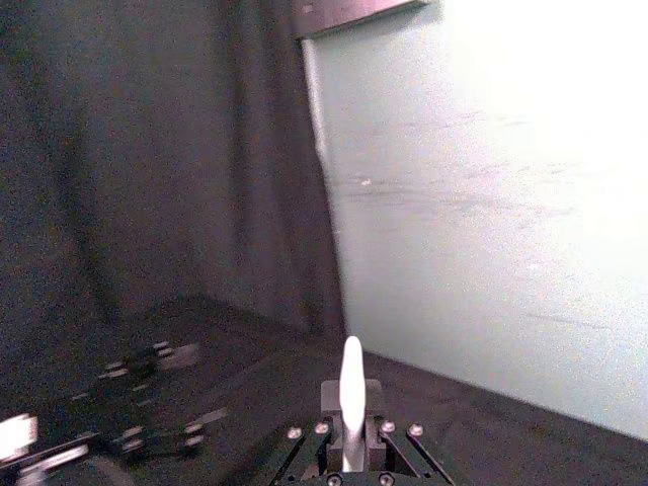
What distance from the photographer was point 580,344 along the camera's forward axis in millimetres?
653

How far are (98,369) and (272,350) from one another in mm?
267

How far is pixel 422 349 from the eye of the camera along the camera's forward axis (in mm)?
856

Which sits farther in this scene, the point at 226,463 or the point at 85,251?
the point at 85,251

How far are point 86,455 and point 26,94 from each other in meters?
0.553

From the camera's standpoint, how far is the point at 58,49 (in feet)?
1.986

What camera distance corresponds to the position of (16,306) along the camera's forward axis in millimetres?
627

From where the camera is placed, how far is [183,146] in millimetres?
746

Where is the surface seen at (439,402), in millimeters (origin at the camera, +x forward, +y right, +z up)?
(435, 128, -174)

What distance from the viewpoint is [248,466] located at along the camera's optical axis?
1.274 ft

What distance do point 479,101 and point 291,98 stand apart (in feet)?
1.181

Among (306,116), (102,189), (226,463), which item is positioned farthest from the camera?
(306,116)

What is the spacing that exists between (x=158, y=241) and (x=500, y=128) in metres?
0.639

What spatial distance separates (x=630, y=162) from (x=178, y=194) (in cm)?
73.4

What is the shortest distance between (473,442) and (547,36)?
545mm

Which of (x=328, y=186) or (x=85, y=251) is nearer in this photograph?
(x=85, y=251)

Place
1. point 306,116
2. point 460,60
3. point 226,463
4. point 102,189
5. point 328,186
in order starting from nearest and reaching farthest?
point 226,463 < point 460,60 < point 102,189 < point 306,116 < point 328,186

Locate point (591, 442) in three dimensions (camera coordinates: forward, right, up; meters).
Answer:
(0.362, 0.246, -0.183)

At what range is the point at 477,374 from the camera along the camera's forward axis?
2.587 ft

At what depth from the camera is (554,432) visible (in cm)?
37.8

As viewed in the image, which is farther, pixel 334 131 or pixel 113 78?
pixel 334 131

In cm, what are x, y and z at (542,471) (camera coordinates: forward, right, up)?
(34.3, 19.0, -19.8)

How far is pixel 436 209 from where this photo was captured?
29.24 inches
